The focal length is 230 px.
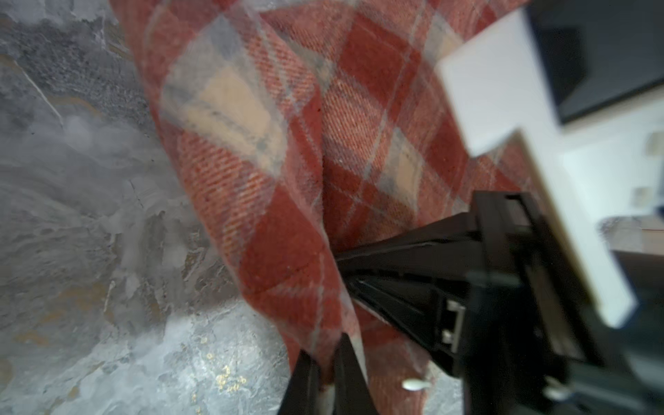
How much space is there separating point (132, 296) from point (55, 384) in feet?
0.153

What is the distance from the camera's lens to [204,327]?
13.4 centimetres

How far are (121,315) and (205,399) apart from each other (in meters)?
0.065

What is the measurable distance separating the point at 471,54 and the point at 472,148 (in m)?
0.022

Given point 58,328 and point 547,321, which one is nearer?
point 547,321

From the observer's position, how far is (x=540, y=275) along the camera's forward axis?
0.087 meters

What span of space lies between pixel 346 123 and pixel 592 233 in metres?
0.108

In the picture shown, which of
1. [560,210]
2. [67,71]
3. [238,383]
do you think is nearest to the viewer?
[560,210]

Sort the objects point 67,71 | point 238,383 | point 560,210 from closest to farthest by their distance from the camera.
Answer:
point 560,210 < point 67,71 < point 238,383

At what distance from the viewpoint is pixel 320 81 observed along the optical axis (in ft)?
0.423

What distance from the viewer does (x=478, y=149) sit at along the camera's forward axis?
0.065m

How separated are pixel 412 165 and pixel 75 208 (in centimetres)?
19.0

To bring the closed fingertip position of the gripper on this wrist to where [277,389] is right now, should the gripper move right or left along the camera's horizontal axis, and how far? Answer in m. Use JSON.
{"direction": "left", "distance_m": 0.032}

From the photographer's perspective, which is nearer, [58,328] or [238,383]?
[58,328]

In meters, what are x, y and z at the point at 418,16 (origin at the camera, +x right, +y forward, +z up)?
(0.062, 0.155, 0.122)

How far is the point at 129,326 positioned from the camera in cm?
12.0

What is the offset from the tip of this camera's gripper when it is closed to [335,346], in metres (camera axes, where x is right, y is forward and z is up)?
(0.003, -0.014, 0.006)

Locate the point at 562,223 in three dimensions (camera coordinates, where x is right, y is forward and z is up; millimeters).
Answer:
(64, 63, -3)

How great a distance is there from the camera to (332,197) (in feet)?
0.456

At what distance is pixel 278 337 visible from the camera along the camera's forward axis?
0.150m

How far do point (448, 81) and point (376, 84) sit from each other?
9.1 cm

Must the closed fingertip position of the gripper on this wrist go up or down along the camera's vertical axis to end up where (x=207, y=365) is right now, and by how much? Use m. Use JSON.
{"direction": "down", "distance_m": 0.033}

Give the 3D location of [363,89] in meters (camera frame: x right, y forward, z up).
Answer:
(0.022, 0.140, 0.069)

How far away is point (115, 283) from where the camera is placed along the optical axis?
0.118 metres

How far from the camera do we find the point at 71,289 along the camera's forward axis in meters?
0.112

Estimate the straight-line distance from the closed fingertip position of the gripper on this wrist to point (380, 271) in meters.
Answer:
0.044

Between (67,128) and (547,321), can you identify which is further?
(67,128)
